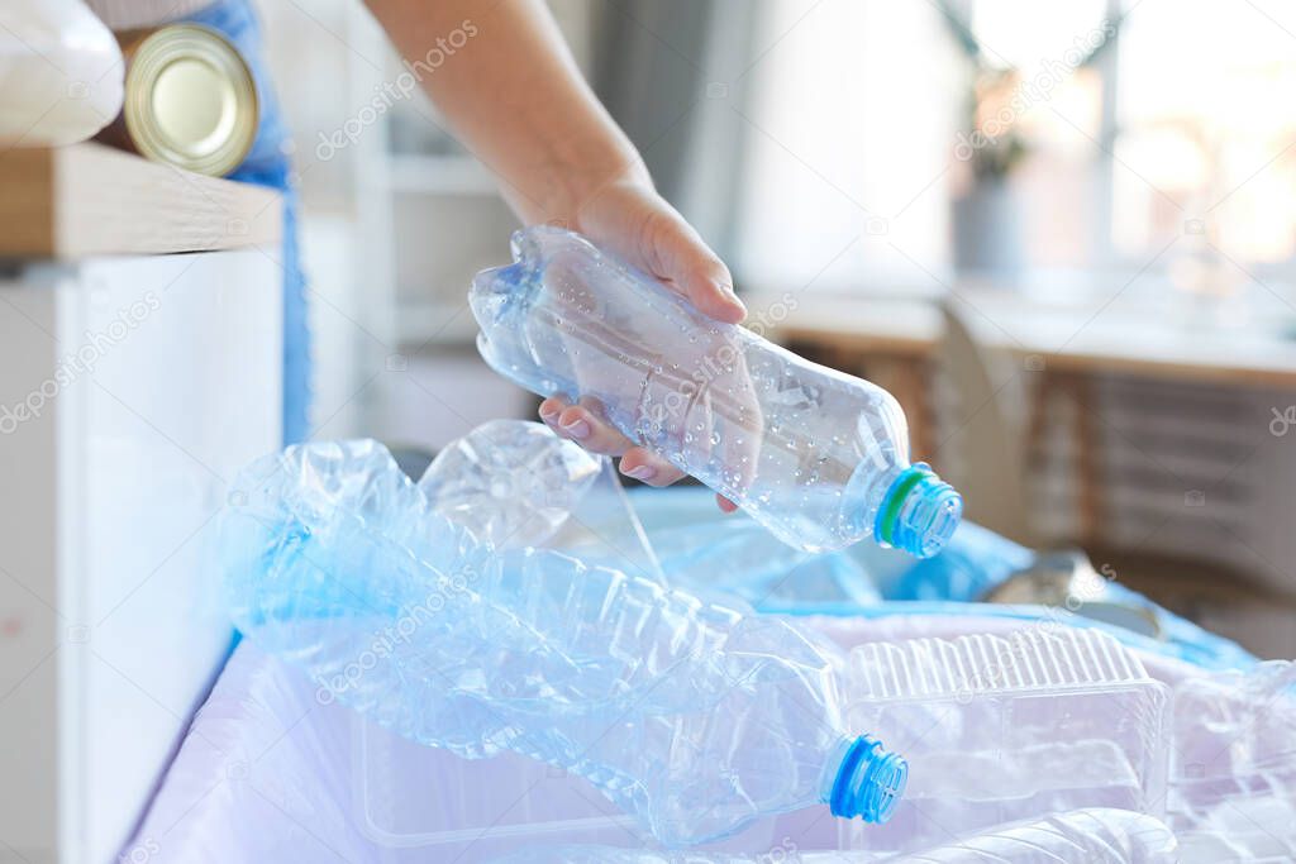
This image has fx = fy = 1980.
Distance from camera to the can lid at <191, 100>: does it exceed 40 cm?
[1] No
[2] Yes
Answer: [2]
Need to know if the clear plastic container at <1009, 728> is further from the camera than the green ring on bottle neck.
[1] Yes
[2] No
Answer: [1]
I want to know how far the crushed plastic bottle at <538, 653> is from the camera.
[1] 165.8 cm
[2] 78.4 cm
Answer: [2]
